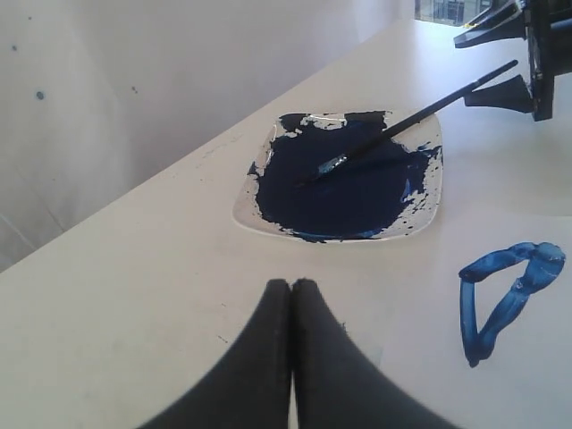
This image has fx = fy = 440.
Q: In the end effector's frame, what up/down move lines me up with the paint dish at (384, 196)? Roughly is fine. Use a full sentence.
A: The gripper's vertical error to the paint dish at (384, 196), expressed in its own frame, is 0.10 m down.
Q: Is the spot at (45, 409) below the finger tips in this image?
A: Yes.
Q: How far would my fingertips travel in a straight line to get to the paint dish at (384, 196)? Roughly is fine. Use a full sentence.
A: The separation between the fingertips and the paint dish at (384, 196) measures 0.40 m.
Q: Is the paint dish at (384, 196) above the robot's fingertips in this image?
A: Yes.
